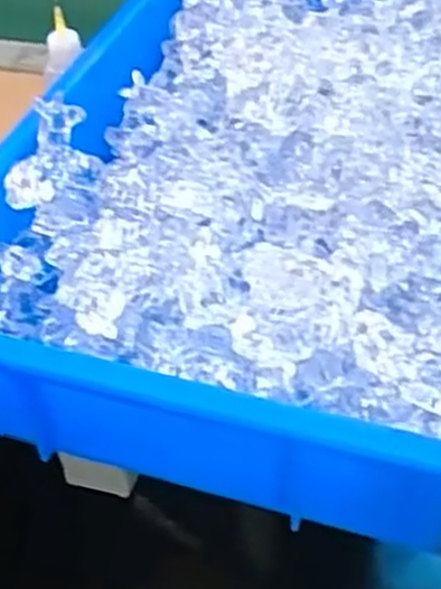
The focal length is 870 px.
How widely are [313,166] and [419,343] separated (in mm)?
134

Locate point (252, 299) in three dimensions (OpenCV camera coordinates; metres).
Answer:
(0.015, 0.002, 0.393)

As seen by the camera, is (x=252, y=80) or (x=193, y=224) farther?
(x=252, y=80)

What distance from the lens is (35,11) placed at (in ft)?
3.532

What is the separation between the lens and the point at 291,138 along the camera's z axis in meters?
0.486

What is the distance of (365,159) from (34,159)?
0.568ft

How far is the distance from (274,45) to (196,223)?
13.8 centimetres

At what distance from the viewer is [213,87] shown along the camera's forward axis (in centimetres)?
52.6

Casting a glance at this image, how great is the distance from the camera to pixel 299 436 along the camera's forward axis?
0.322m

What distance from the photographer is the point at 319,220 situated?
452mm

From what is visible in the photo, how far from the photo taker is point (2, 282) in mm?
439

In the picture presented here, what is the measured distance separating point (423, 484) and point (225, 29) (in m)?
0.329

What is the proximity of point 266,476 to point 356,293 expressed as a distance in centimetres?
8.7

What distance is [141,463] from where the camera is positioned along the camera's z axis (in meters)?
0.403

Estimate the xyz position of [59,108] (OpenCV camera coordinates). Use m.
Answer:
(-0.085, -0.099, 0.458)

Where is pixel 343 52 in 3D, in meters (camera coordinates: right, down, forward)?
(0.071, -0.141, 0.493)

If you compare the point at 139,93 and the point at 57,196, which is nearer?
the point at 57,196

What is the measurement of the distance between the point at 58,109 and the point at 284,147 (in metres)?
0.126

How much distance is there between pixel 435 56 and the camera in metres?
0.485

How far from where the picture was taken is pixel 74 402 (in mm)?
363

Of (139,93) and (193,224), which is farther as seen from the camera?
(139,93)
